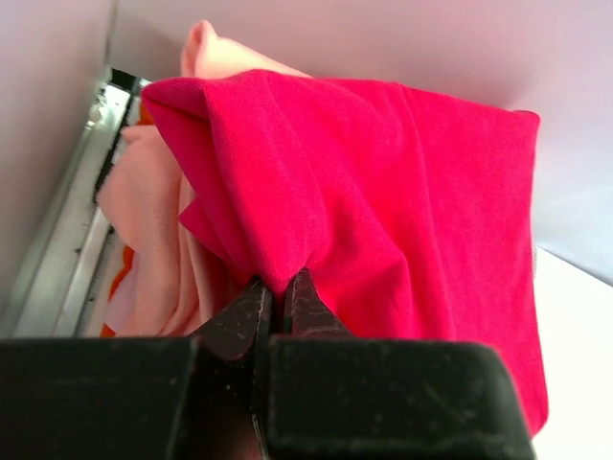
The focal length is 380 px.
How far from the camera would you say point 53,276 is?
22.9 centimeters.
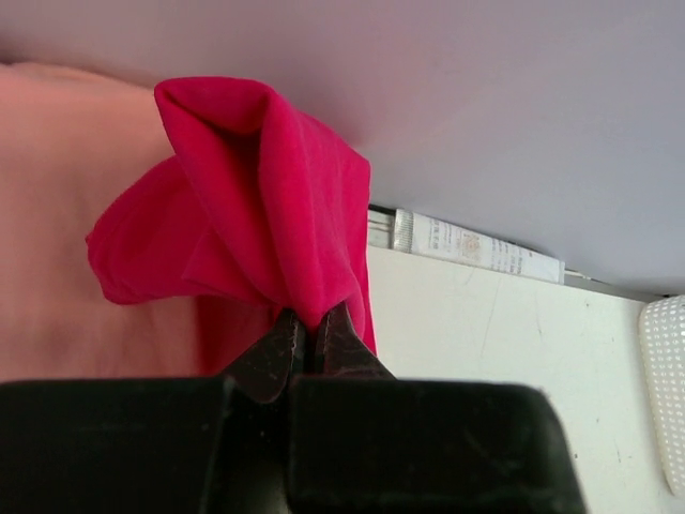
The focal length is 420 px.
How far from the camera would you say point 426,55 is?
21.0 centimeters.
